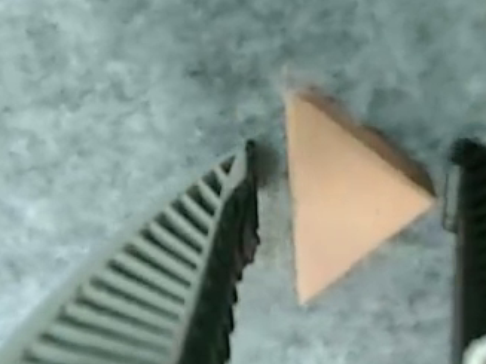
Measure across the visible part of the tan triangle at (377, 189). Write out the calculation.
Real size: about 2.6 cm
Opposite edges: (291, 196), (433, 185)
Apparent size = sqrt((433 - 291)^2 + (196 - 185)^2) = 142 px
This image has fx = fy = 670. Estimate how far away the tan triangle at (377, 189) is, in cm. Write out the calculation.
Distance from the camera = focal length * real size / apparent size = 670 * 2.6 / 142 = 12.3 cm
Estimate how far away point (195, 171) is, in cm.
12.0
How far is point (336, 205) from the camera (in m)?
0.119
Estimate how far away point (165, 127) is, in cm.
11.5
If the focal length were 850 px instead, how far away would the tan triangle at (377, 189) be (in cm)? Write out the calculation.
Distance from the camera = focal length * real size / apparent size = 850 * 2.6 / 142 = 15.6 cm
